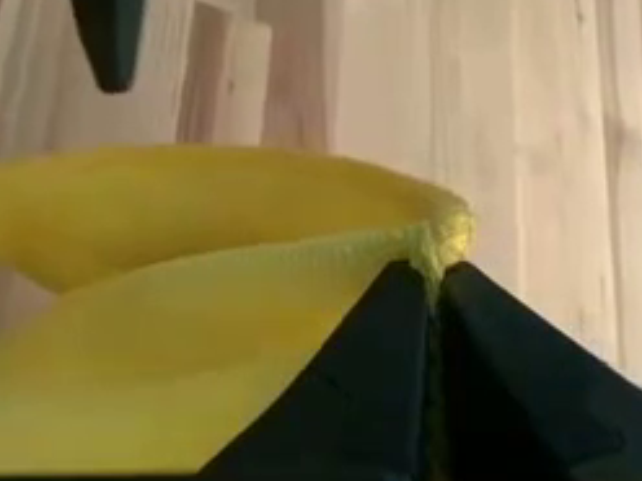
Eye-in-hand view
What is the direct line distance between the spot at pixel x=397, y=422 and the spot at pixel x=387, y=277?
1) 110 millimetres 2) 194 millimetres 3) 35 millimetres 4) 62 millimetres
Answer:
3
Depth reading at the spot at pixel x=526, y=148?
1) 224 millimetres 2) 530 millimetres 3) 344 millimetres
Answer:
2
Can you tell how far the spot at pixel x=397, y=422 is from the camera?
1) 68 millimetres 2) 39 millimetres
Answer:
1
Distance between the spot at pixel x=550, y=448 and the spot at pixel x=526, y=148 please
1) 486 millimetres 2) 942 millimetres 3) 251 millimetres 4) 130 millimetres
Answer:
1
